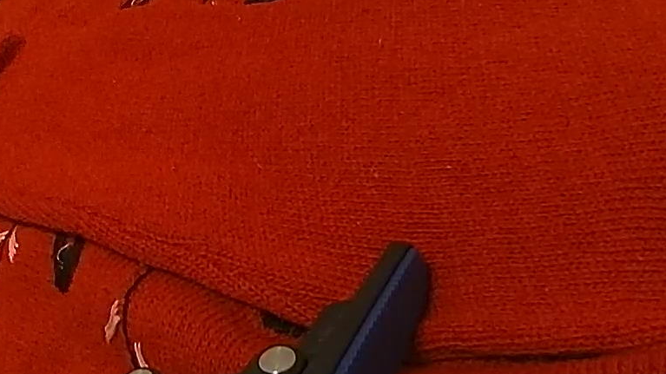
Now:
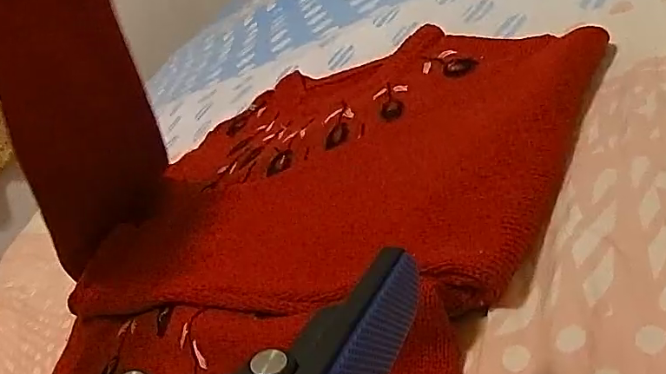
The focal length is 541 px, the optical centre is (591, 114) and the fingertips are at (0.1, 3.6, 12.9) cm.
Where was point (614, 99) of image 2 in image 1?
out of view
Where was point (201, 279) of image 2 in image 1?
[130, 193]
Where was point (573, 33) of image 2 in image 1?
out of view
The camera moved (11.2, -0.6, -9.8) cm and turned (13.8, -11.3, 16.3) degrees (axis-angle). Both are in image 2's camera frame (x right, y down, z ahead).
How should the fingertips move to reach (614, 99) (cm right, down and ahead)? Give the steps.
In image 1: out of view, so can't triangulate
Depth by eye ≈ 26.5 cm
Right of the camera = (x − centre x) × depth ÷ focal length = (614 − 591) × 26.5 ÷ 541 = 1.1 cm
Down from the camera = (y − centre y) × depth ÷ focal length = (99 − 114) × 26.5 ÷ 541 = -0.7 cm
From the fingertips = (right, down, depth) − fingertips = (1.1, -0.7, 26.5) − (0.1, 3.6, 12.9) = (1.0, -4.3, 13.6) cm
If I closed now, would that point be between the fingertips? no
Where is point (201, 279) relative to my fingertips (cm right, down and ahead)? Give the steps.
In image 1: (130, 193)
Lens distortion: too large to triangulate
Depth by eye ≈ 21.1 cm
Right of the camera ≈ -19.8 cm
Down from the camera ≈ 8.4 cm
From the fingertips = (right, down, depth) − fingertips = (-19.8, 8.4, 21.1) − (0.1, 3.6, 12.9) = (-19.9, 4.8, 8.2) cm
If I closed now, would that point be between the fingertips? no
